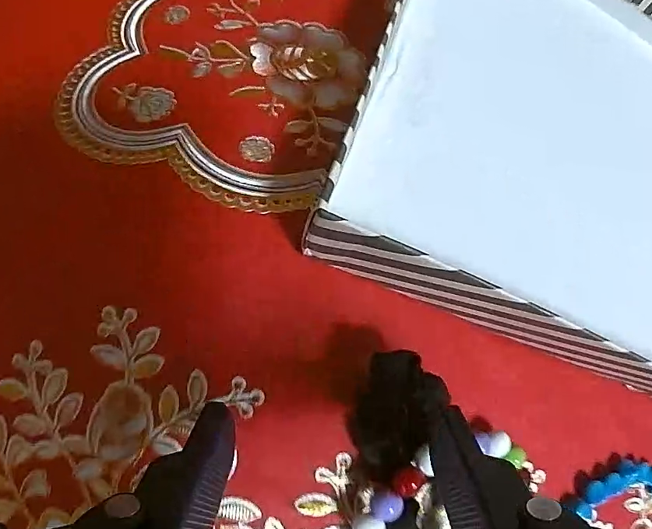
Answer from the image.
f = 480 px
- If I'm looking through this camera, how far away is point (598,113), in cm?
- Around 19.9 centimeters
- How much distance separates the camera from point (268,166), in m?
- Around 0.162 meters
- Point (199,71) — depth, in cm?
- Around 16.9 centimeters
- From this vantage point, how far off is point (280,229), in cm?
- Around 15.6 centimeters
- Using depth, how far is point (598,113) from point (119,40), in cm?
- Around 21.8 centimeters
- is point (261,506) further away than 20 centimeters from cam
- No
